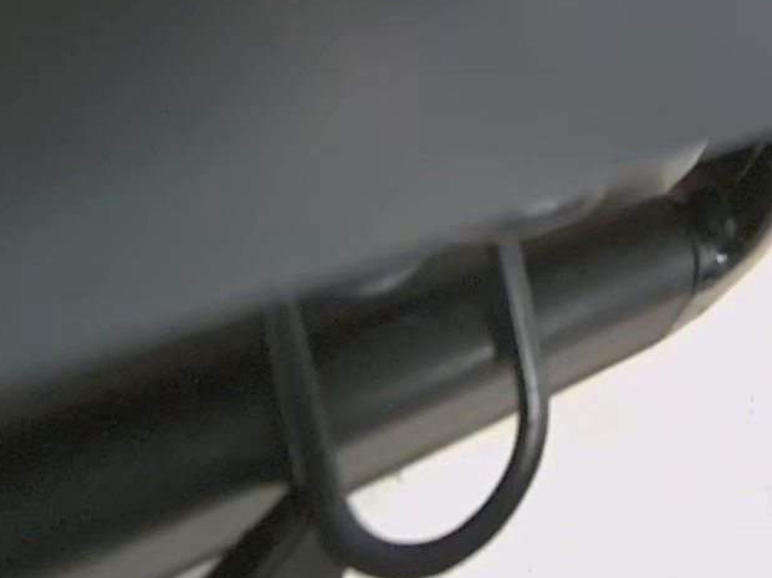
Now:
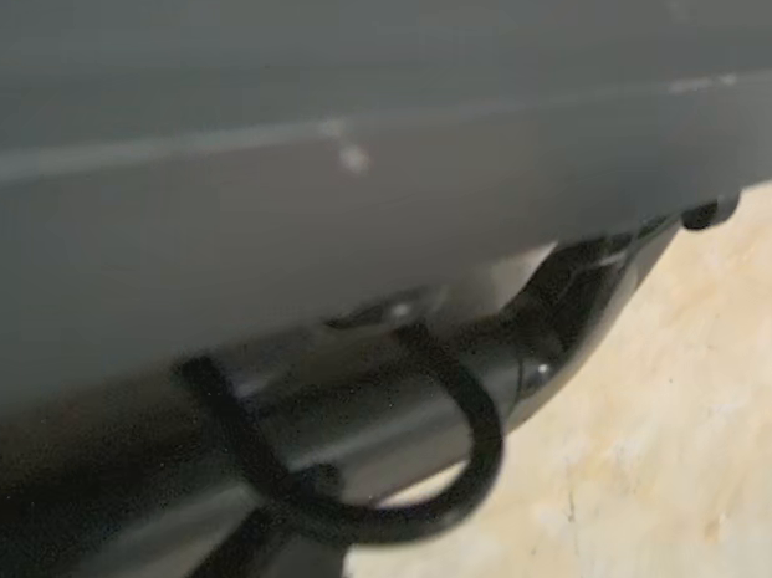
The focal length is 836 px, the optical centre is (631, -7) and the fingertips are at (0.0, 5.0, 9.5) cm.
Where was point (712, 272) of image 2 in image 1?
out of view
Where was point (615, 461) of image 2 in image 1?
out of view
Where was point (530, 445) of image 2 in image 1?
[709, 335]
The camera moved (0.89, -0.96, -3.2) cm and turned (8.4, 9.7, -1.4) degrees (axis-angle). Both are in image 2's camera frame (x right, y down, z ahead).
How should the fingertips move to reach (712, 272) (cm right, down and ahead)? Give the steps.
Match in image 1: out of view, so can't triangulate
Depth ≈ 22.3 cm
Right of the camera ≈ 2.2 cm
Down from the camera ≈ 7.0 cm
From the fingertips = (right, down, depth) − fingertips = (2.2, 7.0, 22.3) − (0.0, 5.0, 9.5) = (2.2, 2.0, 12.8) cm
Between the fingers? no
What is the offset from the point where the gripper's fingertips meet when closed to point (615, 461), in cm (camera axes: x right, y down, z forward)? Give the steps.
Match in image 1: out of view, so can't triangulate
Depth ≈ 19.4 cm
Right of the camera ≈ -0.4 cm
Down from the camera ≈ 10.2 cm
From the fingertips = (right, down, depth) − fingertips = (-0.4, 10.2, 19.4) − (0.0, 5.0, 9.5) = (-0.4, 5.2, 9.9) cm
Between the fingers? no
